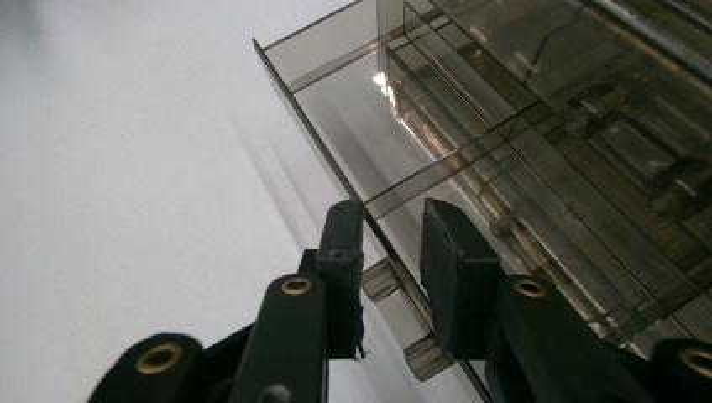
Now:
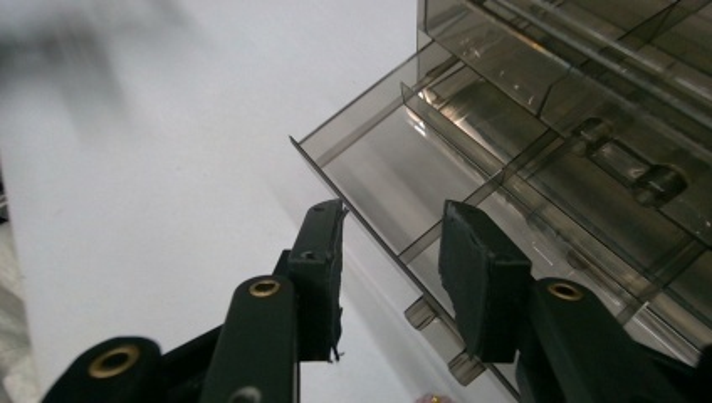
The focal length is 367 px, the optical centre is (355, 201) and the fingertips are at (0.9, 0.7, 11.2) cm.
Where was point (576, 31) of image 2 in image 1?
out of view
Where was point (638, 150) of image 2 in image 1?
[663, 133]
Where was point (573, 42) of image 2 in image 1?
out of view
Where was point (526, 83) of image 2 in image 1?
[512, 31]
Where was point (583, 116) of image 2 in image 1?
[586, 83]
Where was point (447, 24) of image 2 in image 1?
out of view
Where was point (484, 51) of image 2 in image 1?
out of view
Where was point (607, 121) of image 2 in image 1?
[619, 90]
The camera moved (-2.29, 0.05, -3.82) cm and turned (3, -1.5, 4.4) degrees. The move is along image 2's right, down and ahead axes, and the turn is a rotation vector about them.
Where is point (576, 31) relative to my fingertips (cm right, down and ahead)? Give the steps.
Same point in image 1: out of view, so can't triangulate
Depth ≈ 12.2 cm
Right of the camera ≈ 7.5 cm
Down from the camera ≈ -5.7 cm
Offset = (right, down, depth) - fingertips = (7.5, -5.7, 12.2) - (0.9, 0.7, 11.2) = (6.6, -6.4, 1.0) cm
Is that point where the fingertips would close? no
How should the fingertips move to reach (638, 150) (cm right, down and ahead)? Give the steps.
Same point in image 1: (663, 133)
Lens distortion: small
Corrected for the turn = (663, 133) rotated by (-3, 1.5, -4.4) degrees = (671, 127)
Shift in x = 671 - 638 = 33 px
Pixels from centre = 671 - 355 = 316 px
Depth = (focal length × move right - pixels from centre × move ahead) / shift = (367 × (-2.29) - 316 × (-3.82)) / 33 = (-840.43 - (-1207.12)) / 33 = 366.69 / 33 = 11.1 cm
Right of the camera ≈ 8.7 cm
Down from the camera ≈ -1.6 cm
Offset = (right, down, depth) - fingertips = (8.7, -1.6, 11.1) - (0.9, 0.7, 11.2) = (7.8, -2.3, -0.1) cm
Is that point where the fingertips would close? no
